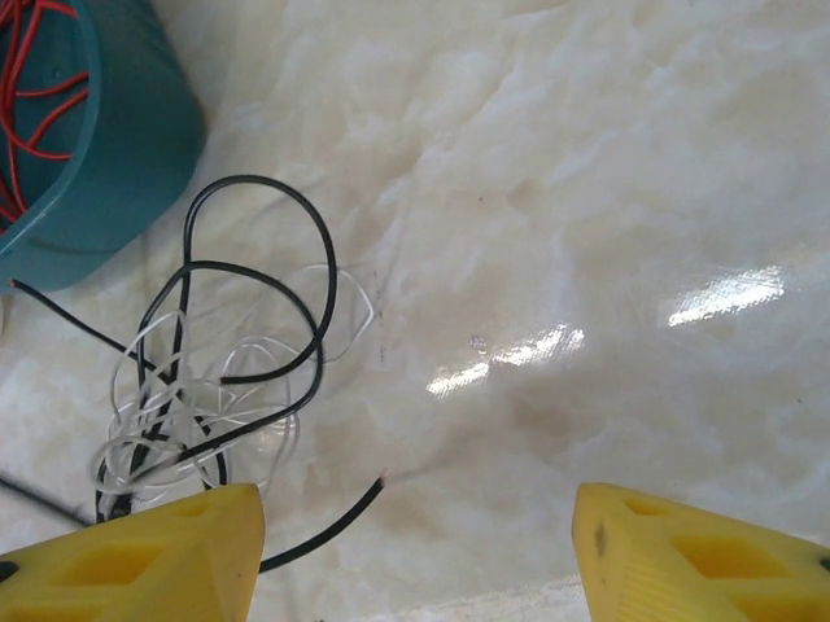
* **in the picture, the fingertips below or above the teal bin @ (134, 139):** Below
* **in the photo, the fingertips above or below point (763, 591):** Above
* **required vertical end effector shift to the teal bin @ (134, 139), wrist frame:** 4.9 cm up
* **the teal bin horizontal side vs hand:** Left
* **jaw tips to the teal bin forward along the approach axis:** 13.7 cm
